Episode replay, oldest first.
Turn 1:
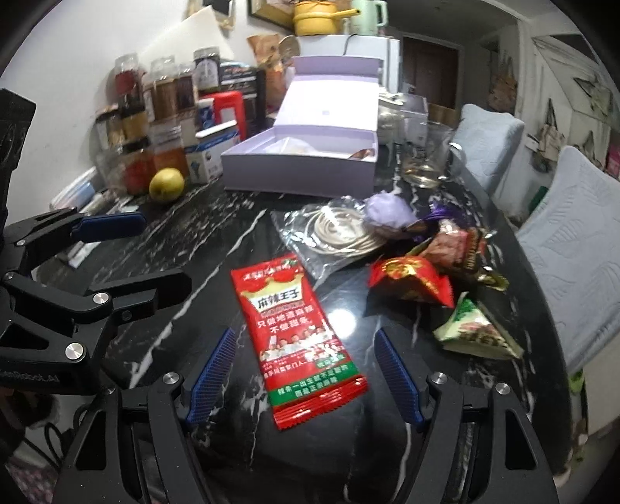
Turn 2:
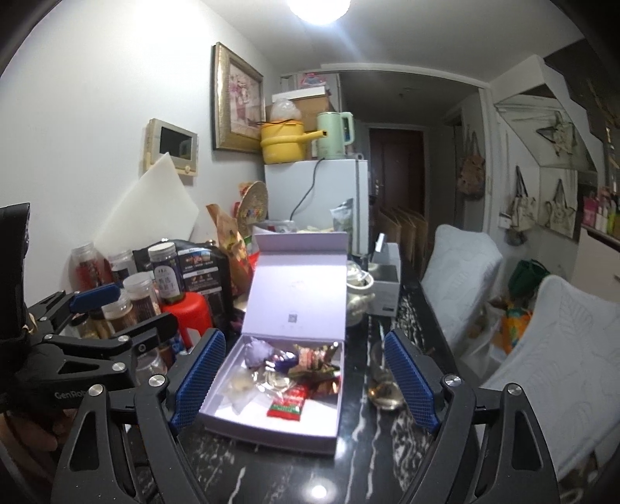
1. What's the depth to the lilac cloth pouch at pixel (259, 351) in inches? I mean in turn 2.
16.9
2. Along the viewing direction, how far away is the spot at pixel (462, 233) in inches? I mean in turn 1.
6.8
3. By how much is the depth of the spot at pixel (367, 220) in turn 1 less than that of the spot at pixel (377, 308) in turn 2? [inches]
16.2
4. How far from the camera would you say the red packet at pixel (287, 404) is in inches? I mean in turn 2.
14.2
